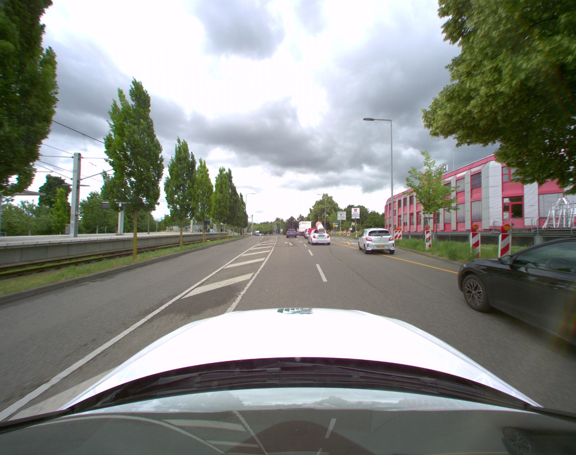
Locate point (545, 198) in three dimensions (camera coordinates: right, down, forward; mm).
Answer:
(20960, -2245, 17845)

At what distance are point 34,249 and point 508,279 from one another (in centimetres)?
1913

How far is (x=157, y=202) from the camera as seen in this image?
11.1 metres

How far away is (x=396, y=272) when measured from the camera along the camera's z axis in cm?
722

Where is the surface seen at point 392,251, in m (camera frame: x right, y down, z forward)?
(5.67, 1.43, 12.19)

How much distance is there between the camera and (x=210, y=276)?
6.78 meters

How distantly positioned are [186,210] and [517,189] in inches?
1117

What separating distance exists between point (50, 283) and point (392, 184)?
2111 centimetres

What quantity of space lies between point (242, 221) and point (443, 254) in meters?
37.7

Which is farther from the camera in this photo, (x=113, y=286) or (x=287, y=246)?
(x=287, y=246)

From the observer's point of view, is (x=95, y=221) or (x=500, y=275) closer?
(x=500, y=275)

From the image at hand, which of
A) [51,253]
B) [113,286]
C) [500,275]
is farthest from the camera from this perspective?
[51,253]

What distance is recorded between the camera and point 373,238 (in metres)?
11.9

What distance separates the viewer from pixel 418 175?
1375 centimetres

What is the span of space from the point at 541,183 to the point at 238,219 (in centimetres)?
3643

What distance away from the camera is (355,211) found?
219ft

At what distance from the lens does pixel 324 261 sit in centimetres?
969

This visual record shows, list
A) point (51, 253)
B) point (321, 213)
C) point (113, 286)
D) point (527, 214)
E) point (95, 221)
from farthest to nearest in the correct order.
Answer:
point (321, 213), point (95, 221), point (527, 214), point (51, 253), point (113, 286)

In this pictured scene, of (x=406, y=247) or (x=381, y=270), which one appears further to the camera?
(x=406, y=247)

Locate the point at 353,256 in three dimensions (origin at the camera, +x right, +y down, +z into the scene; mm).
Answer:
(3236, 1558, 11445)

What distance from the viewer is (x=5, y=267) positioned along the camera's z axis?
9289 mm

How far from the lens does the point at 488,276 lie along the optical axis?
11.6 ft

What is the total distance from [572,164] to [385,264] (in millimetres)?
6148
